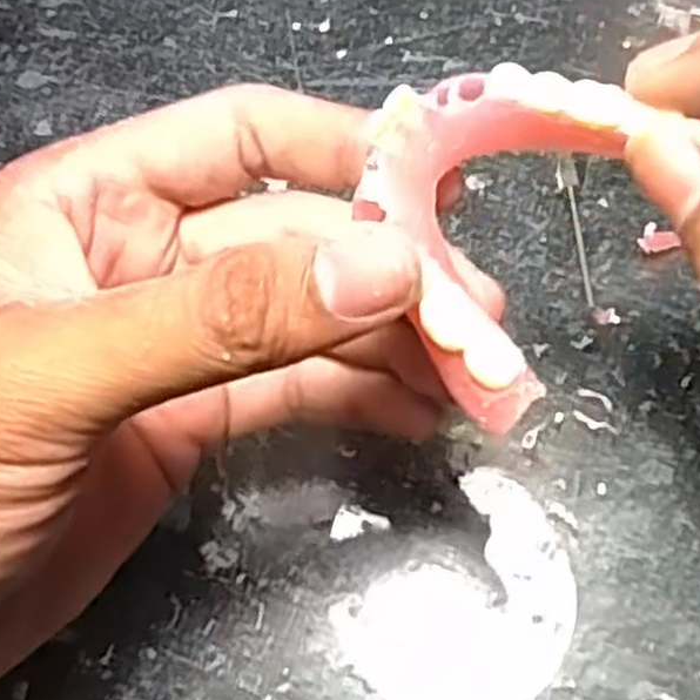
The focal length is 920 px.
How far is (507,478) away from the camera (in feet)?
0.775

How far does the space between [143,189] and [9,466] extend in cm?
6.0

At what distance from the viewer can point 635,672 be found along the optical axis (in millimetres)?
217

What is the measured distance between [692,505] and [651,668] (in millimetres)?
38

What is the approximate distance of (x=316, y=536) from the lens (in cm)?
23.4

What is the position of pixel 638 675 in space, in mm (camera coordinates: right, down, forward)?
(65, 72, 216)

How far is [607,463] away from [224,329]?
12.5 cm

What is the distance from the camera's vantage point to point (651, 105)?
147 mm

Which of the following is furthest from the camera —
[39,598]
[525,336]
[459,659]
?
[525,336]

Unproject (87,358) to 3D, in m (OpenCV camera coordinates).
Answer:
(-0.040, 0.001, 0.146)

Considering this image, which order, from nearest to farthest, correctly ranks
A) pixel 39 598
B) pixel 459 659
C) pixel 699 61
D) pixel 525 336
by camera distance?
pixel 699 61, pixel 39 598, pixel 459 659, pixel 525 336

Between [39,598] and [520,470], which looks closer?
[39,598]

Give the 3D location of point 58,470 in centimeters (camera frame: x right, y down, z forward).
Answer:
(-4.6, 1.8, 15.3)

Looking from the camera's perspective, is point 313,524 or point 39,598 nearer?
point 39,598

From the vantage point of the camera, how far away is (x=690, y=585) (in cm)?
22.1

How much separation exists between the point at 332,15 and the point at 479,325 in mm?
195

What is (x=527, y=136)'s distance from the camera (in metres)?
0.160

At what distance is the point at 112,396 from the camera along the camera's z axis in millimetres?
148

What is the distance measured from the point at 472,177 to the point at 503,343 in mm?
136

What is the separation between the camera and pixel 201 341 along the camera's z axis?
14.7 cm

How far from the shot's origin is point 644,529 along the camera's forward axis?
0.747 ft

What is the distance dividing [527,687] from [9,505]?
0.410ft

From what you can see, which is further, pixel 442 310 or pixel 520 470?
pixel 520 470
